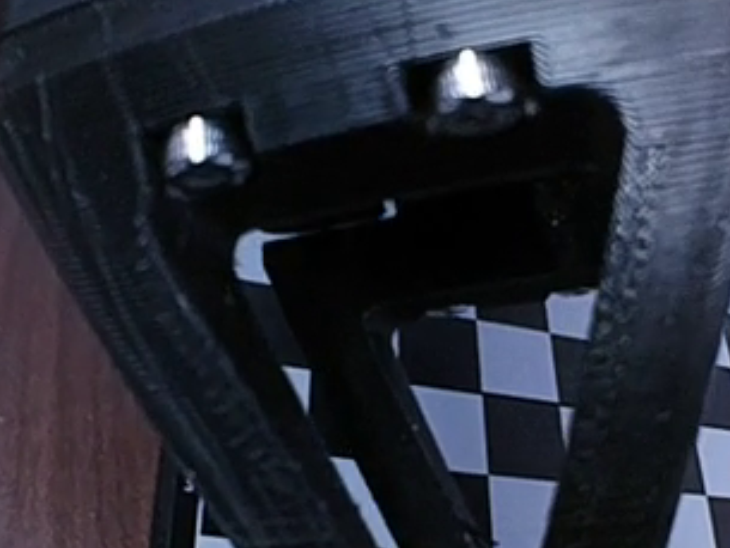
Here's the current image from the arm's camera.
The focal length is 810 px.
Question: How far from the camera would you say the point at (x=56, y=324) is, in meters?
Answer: Depth: 0.276m.

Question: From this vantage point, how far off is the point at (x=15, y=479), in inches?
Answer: About 9.4in.

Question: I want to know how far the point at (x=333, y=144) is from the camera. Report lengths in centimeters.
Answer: 6.2cm or so.

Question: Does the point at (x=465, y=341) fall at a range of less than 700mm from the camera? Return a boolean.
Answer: true

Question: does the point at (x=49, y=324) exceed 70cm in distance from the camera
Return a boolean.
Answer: false

